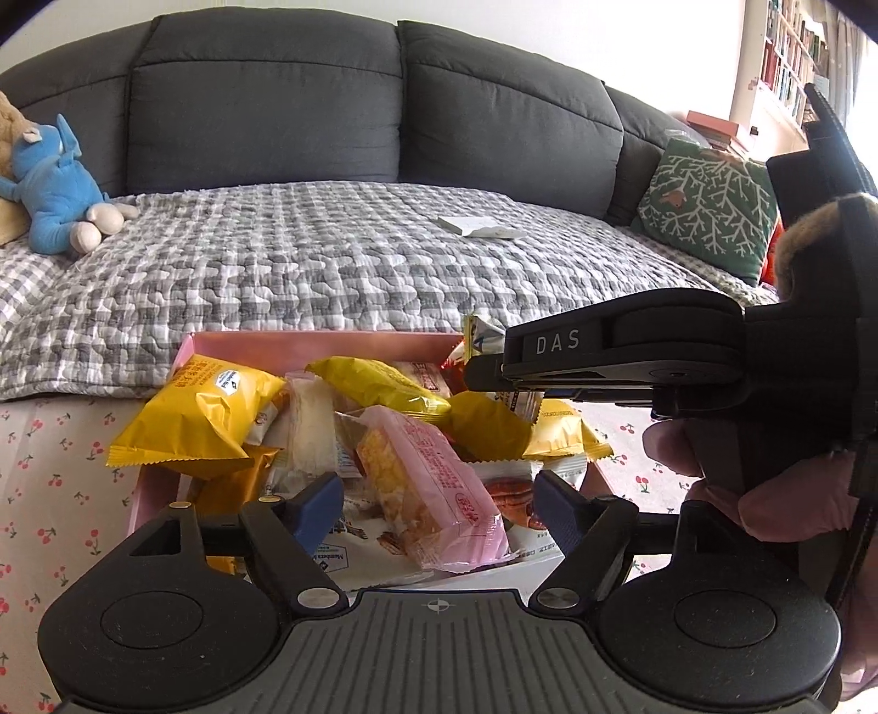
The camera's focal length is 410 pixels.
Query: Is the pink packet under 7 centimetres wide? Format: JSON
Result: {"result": true}
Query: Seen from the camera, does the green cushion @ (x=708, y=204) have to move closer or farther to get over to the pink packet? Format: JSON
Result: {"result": "closer"}
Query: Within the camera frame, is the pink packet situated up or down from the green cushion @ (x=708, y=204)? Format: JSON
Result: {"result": "down"}
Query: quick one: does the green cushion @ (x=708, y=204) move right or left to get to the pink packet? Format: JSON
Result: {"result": "left"}
